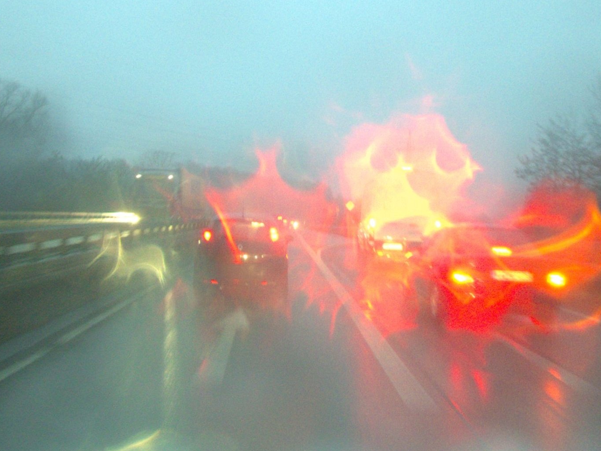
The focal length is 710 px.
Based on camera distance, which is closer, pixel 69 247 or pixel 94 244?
pixel 69 247

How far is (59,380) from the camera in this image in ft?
20.4

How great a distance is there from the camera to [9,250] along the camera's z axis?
9.75 metres

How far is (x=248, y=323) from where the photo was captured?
1090 cm

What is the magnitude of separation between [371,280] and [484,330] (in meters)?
10.1

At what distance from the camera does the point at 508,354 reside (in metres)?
8.77

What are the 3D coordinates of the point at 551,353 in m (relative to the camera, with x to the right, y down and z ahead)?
(3.04, 1.48, 8.71)

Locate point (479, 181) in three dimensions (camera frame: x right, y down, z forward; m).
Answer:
(2.26, -0.53, 8.99)

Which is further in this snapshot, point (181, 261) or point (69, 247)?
point (69, 247)

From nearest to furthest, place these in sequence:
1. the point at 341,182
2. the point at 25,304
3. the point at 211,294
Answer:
the point at 25,304 → the point at 211,294 → the point at 341,182

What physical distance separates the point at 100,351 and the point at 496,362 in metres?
4.76

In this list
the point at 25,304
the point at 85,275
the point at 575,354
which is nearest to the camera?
the point at 575,354

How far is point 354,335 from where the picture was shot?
867 cm

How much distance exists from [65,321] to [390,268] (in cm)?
1128

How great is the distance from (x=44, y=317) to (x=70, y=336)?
714 mm

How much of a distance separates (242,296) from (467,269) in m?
3.65

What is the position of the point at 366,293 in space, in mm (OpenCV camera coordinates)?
(1764, 1731, 19057)

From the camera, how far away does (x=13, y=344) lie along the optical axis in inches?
304

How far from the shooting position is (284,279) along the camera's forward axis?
11.1 m

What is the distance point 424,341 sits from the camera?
869 cm

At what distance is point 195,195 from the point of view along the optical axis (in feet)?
35.9

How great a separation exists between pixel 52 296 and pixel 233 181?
124 inches
